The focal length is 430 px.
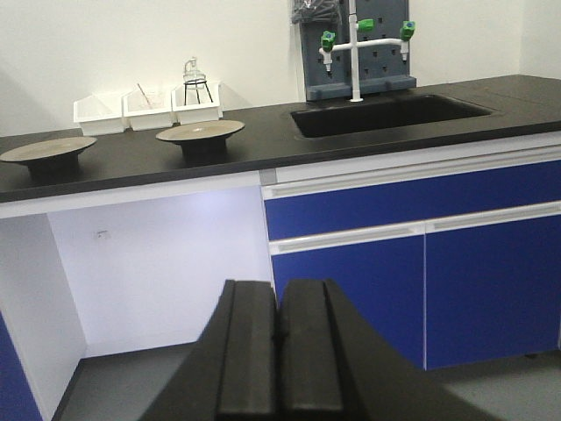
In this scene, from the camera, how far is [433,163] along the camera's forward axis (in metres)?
1.006

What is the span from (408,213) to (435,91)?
65.5 cm

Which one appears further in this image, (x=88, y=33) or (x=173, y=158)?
(x=88, y=33)

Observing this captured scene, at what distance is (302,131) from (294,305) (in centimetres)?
138.7

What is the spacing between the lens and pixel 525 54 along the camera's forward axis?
5.323ft

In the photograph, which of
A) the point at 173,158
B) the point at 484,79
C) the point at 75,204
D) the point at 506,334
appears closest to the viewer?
the point at 75,204

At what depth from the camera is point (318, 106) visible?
1.486 metres

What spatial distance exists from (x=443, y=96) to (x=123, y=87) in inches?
43.88

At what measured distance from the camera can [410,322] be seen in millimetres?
1144

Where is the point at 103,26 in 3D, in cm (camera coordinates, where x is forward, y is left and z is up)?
(150.6, 61.1, 59.3)

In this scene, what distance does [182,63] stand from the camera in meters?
1.567

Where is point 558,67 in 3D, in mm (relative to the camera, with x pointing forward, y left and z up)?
(1467, -936, 439)

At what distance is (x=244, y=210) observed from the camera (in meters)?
1.388

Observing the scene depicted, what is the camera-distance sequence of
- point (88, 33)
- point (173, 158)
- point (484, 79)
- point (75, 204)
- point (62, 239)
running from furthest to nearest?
point (484, 79) → point (88, 33) → point (62, 239) → point (173, 158) → point (75, 204)

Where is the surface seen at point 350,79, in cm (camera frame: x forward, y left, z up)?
(159.5, -25.6, 43.7)

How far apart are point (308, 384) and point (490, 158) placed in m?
1.062

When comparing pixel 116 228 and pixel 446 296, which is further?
pixel 116 228

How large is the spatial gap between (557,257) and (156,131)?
3.923ft

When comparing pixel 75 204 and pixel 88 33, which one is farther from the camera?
pixel 88 33

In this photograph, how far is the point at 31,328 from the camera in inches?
46.14

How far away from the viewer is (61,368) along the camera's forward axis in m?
1.311

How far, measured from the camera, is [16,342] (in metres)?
1.095

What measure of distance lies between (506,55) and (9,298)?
180.8cm
